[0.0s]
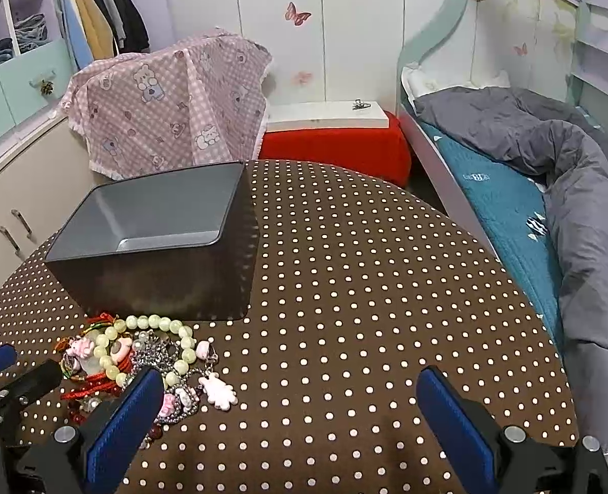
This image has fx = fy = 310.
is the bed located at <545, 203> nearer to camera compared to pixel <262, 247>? no
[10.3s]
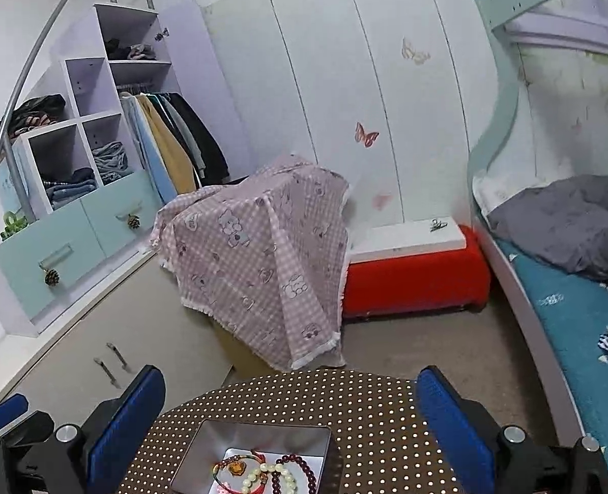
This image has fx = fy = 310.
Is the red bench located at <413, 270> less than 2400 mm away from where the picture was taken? yes
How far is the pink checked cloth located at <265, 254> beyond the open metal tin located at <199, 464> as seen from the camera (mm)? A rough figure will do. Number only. 760
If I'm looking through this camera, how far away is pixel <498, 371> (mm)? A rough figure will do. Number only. 1025
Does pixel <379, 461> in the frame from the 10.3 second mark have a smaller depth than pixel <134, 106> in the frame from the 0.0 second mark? yes
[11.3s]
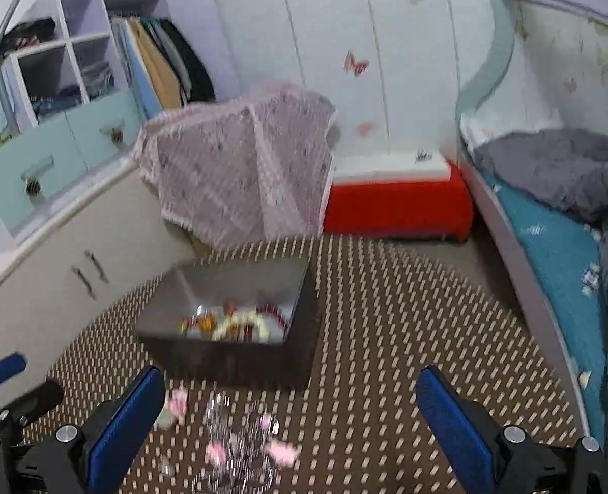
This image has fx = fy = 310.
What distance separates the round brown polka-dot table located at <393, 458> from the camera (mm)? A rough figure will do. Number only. 169
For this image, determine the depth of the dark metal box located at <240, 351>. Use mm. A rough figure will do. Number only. 208
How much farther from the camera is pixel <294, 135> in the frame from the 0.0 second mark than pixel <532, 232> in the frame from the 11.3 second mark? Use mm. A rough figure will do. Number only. 553
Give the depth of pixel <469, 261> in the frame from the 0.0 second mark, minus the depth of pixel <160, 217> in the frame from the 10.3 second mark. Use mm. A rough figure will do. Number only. -872
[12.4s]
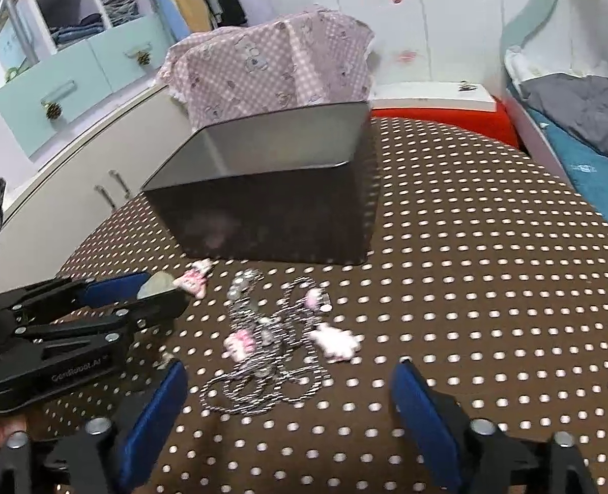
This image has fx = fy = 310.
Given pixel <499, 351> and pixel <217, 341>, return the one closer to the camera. pixel <499, 351>
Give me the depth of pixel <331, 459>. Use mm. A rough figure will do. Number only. 110
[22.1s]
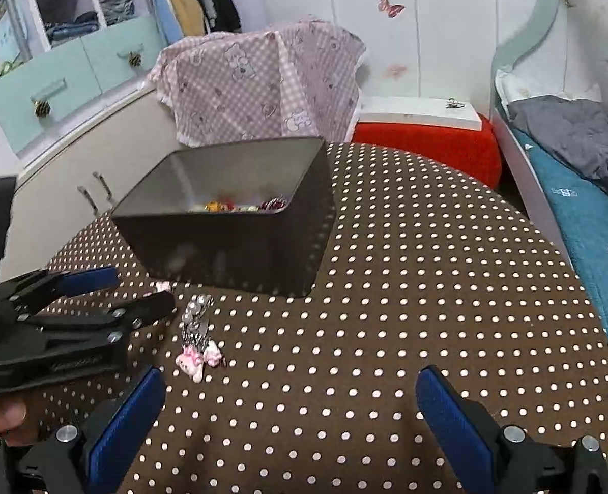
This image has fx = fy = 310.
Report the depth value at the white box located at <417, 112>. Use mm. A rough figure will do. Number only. 1239
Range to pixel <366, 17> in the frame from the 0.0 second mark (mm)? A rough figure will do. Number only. 1210
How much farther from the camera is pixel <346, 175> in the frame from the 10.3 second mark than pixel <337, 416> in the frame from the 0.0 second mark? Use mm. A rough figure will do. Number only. 1447
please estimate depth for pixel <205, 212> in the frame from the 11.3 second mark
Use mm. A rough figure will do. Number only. 1134
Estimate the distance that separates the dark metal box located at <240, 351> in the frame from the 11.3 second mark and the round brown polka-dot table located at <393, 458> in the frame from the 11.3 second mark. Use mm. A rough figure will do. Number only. 131
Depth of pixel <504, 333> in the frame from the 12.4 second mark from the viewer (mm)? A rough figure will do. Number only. 130
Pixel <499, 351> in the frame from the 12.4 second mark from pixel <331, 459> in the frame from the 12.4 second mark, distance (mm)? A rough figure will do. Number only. 94
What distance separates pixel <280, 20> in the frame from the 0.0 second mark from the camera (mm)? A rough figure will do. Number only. 1239
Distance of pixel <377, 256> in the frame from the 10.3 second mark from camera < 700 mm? no
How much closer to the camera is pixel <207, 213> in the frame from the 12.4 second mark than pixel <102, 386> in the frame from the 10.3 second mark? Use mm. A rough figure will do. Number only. 527
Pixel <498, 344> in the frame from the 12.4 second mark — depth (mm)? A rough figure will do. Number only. 127
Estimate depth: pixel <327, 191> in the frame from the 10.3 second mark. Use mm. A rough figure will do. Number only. 1384
